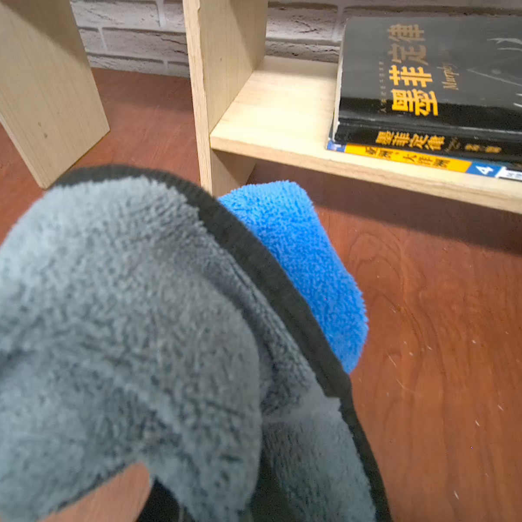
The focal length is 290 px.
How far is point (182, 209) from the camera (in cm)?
6.5
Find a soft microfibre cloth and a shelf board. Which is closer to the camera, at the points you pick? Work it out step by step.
Soft microfibre cloth: at (274, 207), depth ≈ 9.4 cm
Shelf board: at (274, 125), depth ≈ 23.3 cm
Depths: 9.4 < 23.3
Closer: soft microfibre cloth
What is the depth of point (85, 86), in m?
0.422
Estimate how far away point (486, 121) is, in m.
0.176
